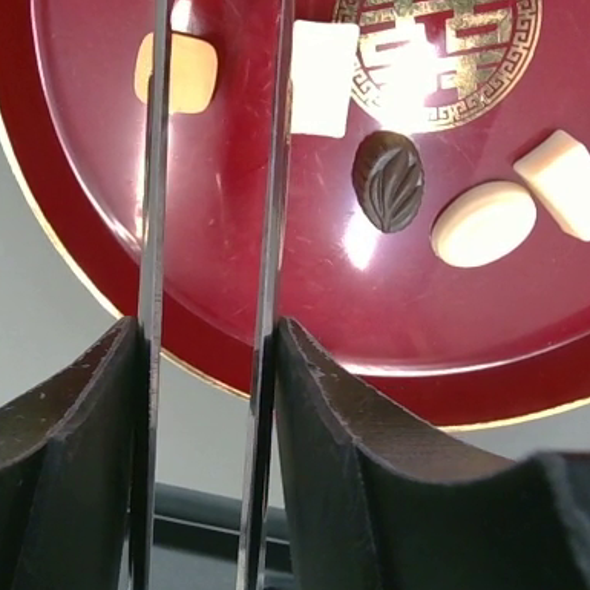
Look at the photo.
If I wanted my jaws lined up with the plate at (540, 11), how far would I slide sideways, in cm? 11.2 cm to the right.
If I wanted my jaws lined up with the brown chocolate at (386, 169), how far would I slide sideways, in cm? 6.2 cm to the right.
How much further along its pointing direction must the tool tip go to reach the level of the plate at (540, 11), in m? 0.111 m.
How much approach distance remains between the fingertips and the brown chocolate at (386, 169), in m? 0.075 m.
